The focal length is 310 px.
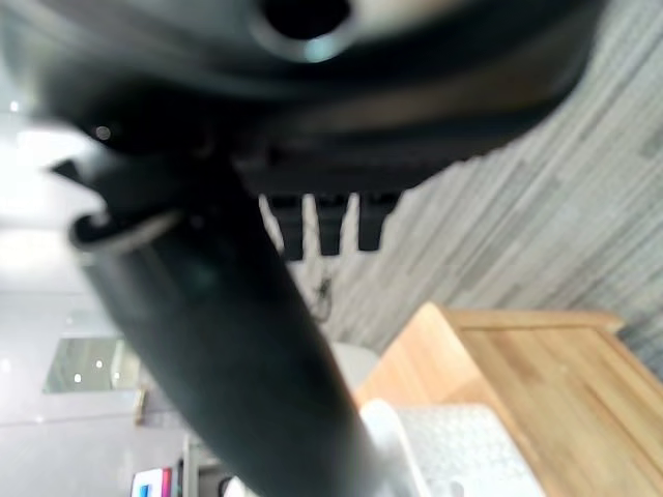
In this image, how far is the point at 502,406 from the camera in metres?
0.321

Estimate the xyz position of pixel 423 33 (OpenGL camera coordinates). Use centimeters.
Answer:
(1.3, 3.1, -4.2)

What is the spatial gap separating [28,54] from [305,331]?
73mm

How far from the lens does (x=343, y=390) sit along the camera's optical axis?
0.096 m

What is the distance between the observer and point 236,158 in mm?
64

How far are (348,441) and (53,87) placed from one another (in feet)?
0.345

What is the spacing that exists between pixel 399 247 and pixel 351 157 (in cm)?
108.9

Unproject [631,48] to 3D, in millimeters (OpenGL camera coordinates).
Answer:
(521, 365, -521)

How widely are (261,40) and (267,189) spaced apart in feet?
0.148

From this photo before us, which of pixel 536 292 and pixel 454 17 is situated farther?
pixel 536 292

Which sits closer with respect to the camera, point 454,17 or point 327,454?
point 454,17

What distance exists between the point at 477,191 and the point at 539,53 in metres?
0.861

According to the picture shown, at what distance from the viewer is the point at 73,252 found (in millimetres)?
60

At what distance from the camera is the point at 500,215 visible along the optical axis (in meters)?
0.755

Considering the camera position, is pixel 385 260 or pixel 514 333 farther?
pixel 385 260

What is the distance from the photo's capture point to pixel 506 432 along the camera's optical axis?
30.8cm

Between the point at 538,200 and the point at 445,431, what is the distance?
596 mm

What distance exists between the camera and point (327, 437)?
88 millimetres

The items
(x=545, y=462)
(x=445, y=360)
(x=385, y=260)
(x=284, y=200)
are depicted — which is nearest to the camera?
(x=284, y=200)

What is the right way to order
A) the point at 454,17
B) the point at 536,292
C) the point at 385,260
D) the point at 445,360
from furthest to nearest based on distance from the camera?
the point at 385,260, the point at 536,292, the point at 445,360, the point at 454,17

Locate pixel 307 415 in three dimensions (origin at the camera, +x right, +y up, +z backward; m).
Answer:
(-0.006, -0.042, -0.083)

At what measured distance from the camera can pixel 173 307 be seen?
0.064m

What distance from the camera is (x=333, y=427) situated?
89mm
